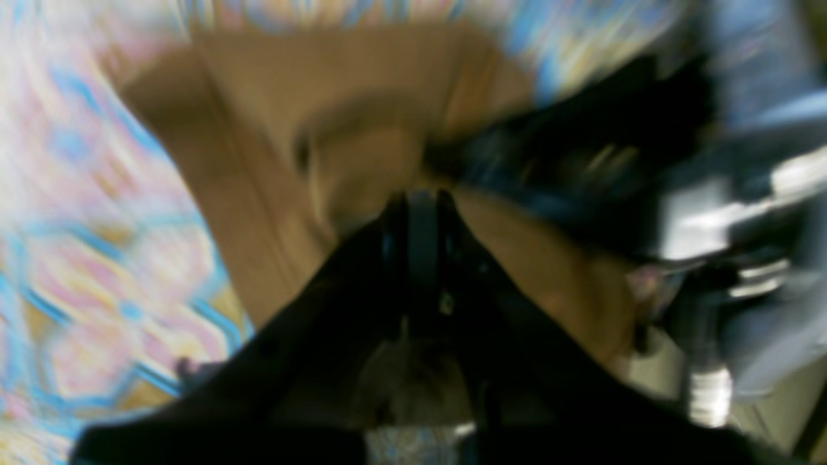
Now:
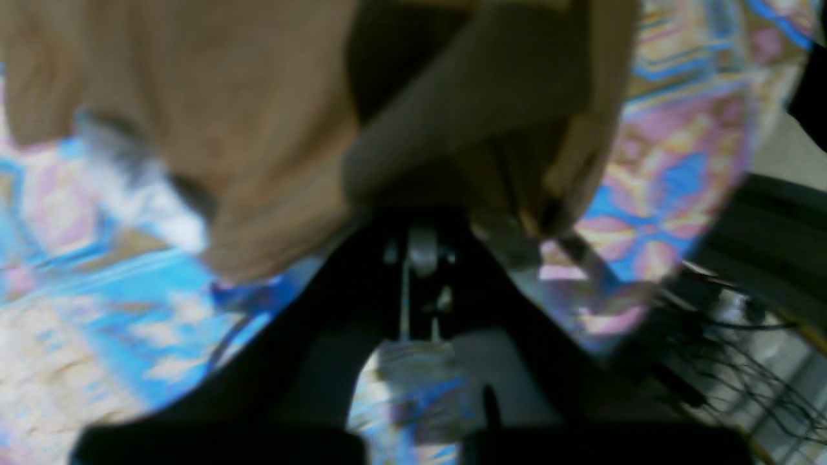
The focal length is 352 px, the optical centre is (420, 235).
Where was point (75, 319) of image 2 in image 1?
[63, 445]
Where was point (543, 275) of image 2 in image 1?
hidden
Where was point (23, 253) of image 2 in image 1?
[46, 373]
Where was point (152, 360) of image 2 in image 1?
out of view
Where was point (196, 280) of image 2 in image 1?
hidden
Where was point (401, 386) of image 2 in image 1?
out of view
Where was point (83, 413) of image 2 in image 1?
out of view
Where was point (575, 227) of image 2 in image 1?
hidden
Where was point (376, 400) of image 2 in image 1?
out of view
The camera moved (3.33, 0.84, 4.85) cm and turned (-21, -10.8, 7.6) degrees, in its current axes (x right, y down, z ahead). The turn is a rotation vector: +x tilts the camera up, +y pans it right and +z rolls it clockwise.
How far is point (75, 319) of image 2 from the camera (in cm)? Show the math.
Same point in image 1: (63, 445)
Lens distortion: too large to triangulate
Depth by eye: about 14.0 cm
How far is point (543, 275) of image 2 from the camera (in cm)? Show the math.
Same point in image 1: hidden, so can't triangulate
Depth by eye: about 14.5 cm
